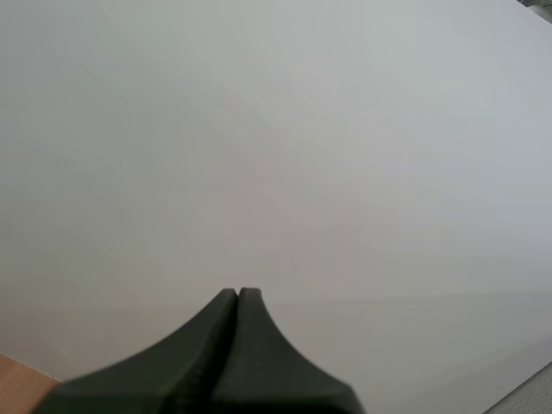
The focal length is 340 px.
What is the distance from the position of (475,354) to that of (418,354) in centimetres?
7.9

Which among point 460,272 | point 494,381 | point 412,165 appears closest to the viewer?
point 412,165

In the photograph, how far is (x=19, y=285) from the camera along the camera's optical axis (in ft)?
1.653

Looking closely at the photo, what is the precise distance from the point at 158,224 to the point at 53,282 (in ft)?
0.684

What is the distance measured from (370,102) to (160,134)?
0.239m

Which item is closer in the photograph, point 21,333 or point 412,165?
point 412,165

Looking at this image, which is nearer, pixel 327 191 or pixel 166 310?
pixel 327 191

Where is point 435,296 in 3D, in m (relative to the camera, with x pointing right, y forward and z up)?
(0.208, 0.438, -0.113)

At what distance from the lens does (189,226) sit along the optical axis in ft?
1.404

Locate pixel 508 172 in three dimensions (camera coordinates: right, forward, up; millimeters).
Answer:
(267, 383, 45)

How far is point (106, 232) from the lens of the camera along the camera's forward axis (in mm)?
445

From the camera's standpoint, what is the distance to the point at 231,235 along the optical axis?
0.428 m

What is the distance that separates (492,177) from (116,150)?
1.452 feet

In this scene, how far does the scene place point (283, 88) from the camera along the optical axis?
36.2cm

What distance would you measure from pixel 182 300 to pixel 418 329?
1.094 ft

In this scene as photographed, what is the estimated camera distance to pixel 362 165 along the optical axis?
0.382 meters

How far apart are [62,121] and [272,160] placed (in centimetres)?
25.2

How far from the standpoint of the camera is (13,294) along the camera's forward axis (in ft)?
1.685

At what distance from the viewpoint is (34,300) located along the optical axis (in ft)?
1.683

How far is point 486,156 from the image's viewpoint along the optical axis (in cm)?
37.6

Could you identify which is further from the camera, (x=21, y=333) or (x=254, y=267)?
(x=21, y=333)

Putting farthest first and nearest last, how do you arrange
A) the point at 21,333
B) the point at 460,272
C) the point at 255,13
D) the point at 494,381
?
the point at 21,333 > the point at 494,381 > the point at 460,272 > the point at 255,13

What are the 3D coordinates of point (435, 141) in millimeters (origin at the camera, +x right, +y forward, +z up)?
(175, 370, 76)
